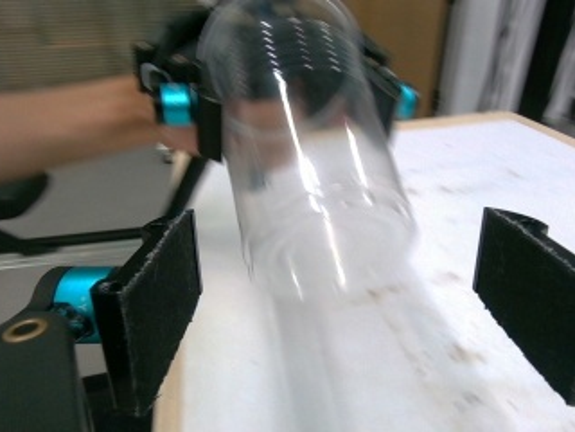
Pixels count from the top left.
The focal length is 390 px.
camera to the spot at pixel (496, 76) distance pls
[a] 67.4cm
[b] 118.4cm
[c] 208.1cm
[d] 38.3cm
[b]
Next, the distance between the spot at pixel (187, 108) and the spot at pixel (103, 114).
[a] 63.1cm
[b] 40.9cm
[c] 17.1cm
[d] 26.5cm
[c]
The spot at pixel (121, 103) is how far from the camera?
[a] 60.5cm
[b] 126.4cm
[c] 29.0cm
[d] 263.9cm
[c]
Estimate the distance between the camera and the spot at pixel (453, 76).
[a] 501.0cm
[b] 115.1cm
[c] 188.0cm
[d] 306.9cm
[c]
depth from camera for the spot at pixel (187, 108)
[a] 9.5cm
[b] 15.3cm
[b]
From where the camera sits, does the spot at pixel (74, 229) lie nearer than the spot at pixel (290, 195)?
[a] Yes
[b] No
[b]
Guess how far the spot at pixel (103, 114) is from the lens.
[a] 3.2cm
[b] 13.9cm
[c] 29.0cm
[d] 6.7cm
[c]
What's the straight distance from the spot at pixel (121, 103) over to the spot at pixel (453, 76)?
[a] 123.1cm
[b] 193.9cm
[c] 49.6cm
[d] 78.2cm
[b]
